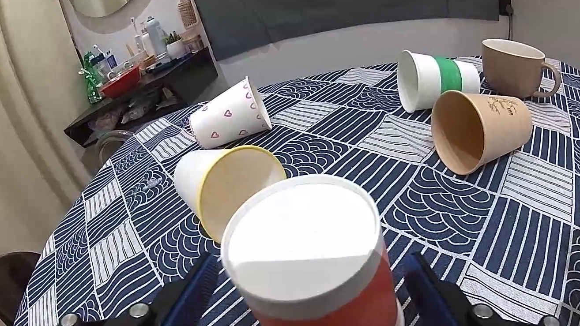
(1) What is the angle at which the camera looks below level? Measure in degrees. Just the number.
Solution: 33
